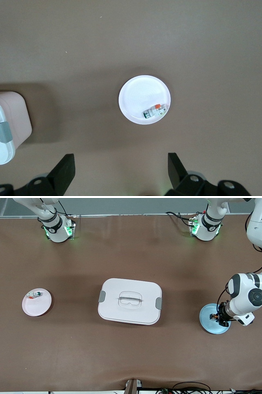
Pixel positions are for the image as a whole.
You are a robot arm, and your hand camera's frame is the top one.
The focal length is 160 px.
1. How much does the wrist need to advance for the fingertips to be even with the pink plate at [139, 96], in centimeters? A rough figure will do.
Approx. 42 cm.
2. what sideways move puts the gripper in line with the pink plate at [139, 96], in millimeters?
Right by 42 mm.
